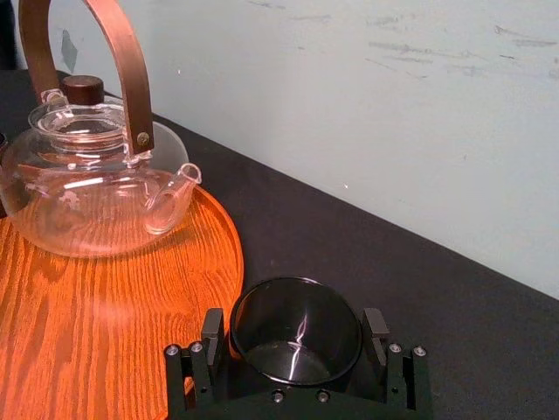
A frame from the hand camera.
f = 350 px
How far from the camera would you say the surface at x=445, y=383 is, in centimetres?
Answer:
21.9 centimetres.
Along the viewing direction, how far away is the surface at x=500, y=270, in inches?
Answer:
12.8 inches.
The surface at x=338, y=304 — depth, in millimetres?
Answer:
188 millimetres.
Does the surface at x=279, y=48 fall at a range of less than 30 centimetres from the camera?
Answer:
Nope.
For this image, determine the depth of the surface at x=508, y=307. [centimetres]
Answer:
28.3 centimetres.
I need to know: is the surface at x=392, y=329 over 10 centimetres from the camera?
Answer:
Yep.
